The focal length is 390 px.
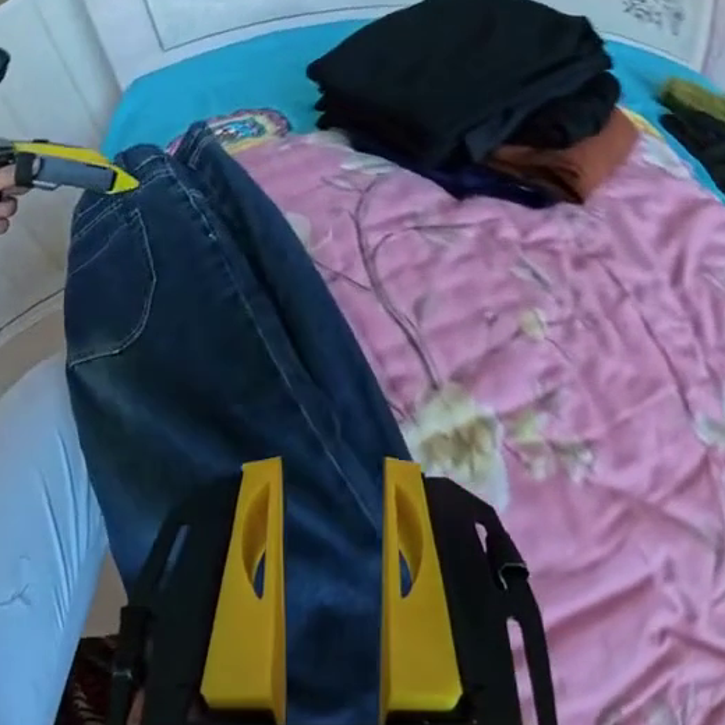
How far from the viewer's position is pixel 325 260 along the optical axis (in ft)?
1.28

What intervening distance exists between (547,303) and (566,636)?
0.29m

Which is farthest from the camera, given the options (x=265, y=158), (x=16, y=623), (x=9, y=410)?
(x=265, y=158)

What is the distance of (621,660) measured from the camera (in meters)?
0.21

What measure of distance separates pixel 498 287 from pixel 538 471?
0.590ft

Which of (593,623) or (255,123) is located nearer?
(593,623)

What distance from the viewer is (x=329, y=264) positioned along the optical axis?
387 millimetres

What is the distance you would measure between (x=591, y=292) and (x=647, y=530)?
0.24 metres

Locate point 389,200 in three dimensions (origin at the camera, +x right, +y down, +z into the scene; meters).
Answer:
(0.032, -0.187, 0.442)

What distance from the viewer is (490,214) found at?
44.3 centimetres

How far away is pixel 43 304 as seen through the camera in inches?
51.77

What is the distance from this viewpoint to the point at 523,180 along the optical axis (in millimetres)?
448

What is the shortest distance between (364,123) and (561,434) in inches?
16.73

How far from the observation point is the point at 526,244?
41.4cm

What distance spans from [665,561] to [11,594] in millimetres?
591

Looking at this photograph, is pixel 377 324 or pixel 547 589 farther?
pixel 377 324

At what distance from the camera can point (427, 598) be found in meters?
0.07

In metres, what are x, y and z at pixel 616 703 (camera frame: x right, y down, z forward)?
(0.215, 0.249, 0.192)

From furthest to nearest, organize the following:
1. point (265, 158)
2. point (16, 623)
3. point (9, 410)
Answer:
point (265, 158) > point (9, 410) > point (16, 623)

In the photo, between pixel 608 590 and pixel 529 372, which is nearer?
pixel 608 590

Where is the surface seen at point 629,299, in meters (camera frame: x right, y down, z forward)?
(0.287, -0.083, 0.378)

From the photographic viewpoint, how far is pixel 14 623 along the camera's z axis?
0.682ft

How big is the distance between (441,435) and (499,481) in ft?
0.19
